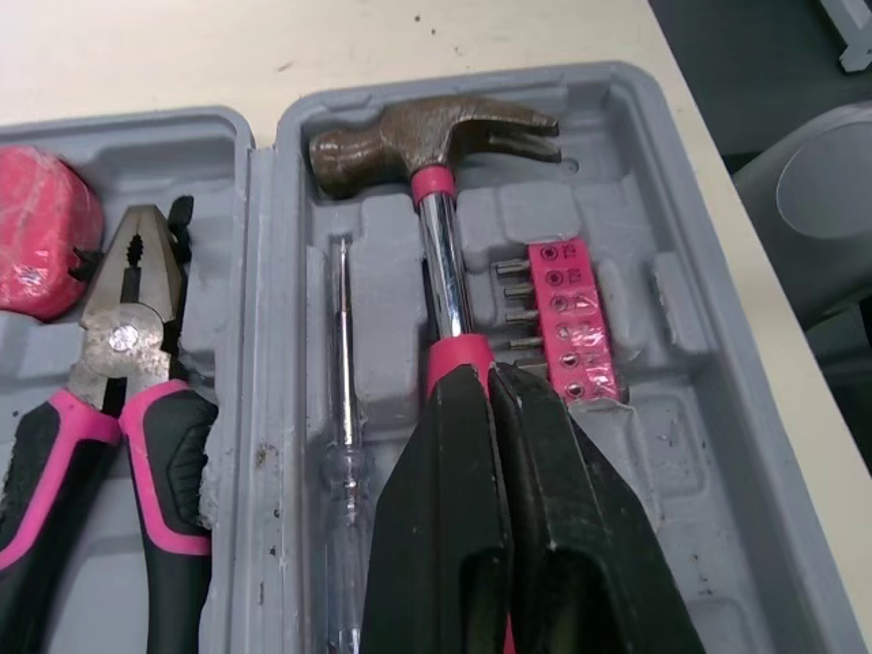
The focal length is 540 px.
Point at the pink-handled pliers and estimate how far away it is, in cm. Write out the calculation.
Pixel: (123, 391)
Edges: (19, 427), (208, 435)
Size in the image = √((208 − 19)² + (435 − 427)²) = 189 px
True size ≈ 4.7 cm
Distance from the camera = focal length × true size / size in the image = 540 × 4.7 / 189 = 13.4 cm
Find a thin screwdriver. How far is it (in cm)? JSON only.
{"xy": [346, 466], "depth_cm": 13.0}
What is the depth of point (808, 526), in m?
0.112
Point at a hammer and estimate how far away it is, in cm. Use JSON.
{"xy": [418, 139], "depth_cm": 16.1}
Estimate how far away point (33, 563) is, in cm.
11.9
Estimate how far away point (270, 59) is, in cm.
21.0
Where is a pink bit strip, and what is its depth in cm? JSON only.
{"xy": [177, 544], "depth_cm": 12.0}
